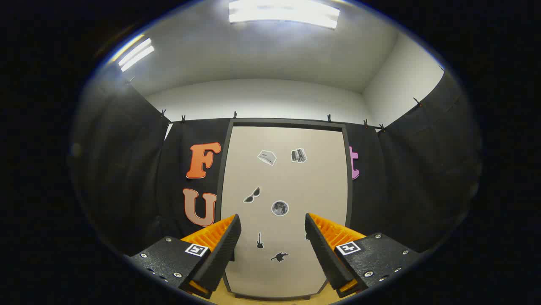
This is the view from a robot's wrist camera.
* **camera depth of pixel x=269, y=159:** 37 centimeters.
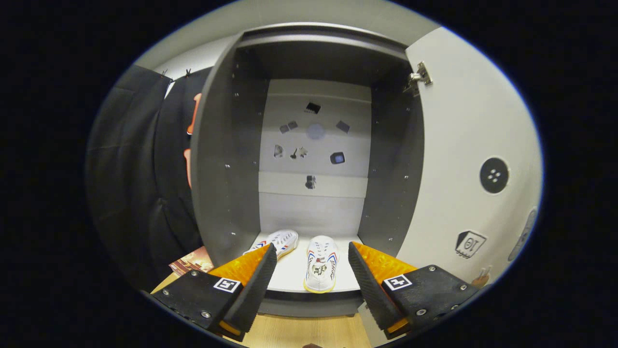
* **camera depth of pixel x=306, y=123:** 45 centimeters.
